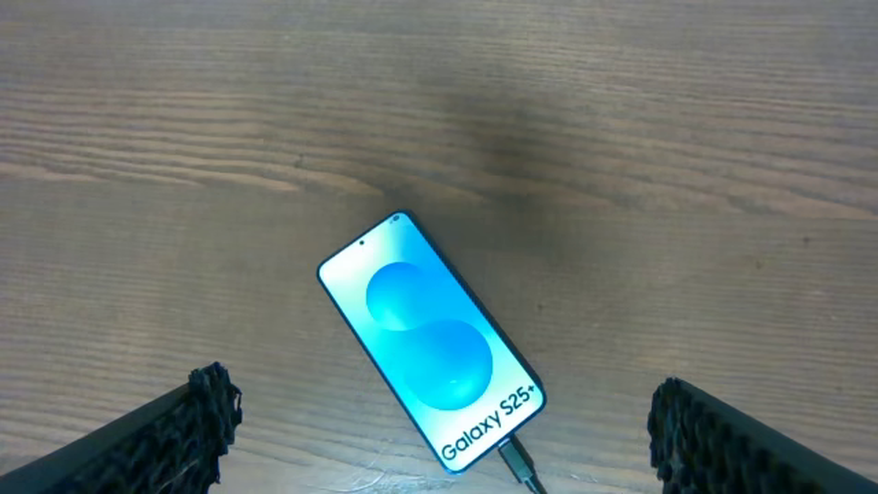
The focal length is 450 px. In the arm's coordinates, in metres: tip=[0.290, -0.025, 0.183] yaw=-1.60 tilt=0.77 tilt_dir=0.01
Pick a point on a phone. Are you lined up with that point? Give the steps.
Phone: pixel (461, 379)
Spot straight below the gripper: (449, 398)
Gap right in the picture ≈ 0.008 m
Gap up in the picture ≈ 0.011 m
Picture right, in the arm's axes = (cos(yaw), sin(yaw)) = (cos(-1.60), sin(-1.60)) = (-0.029, -1.000)
Picture up, in the arm's axes = (-sin(yaw), cos(yaw)) = (1.000, -0.029)
Move = gap right × picture right + gap up × picture up = 0.008 × (-0.029, -1.000) + 0.011 × (1.000, -0.029) = (0.011, -0.008) m
Goal = tip + move = (0.290, -0.025) + (0.011, -0.008) = (0.301, -0.033) m
Distance to move = √(0.011² + (-0.008)²) = 0.014 m
Lined up (within 0.02 m)? 0.014 < 0.02, so yes
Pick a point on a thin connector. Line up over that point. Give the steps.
Thin connector: pixel (513, 453)
Spot straight below the gripper: (449, 398)
Gap right in the picture ≈ 0.038 m
Gap up in the picture ≈ -0.031 m
Picture right, in the arm's axes = (cos(yaw), sin(yaw)) = (cos(-1.60), sin(-1.60)) = (-0.029, -1.000)
Picture up, in the arm's axes = (-sin(yaw), cos(yaw)) = (1.000, -0.029)
Move = gap right × picture right + gap up × picture up = 0.038 × (-0.029, -1.000) + (-0.031) × (1.000, -0.029) = (-0.032, -0.037) m
Goal = tip + move = (0.290, -0.025) + (-0.032, -0.037) = (0.258, -0.062) m
Distance to move = √((-0.032)² + (-0.037)²) = 0.049 m
Lined up before moving (within 0.02 m)? 0.049 ≥ 0.02, so no
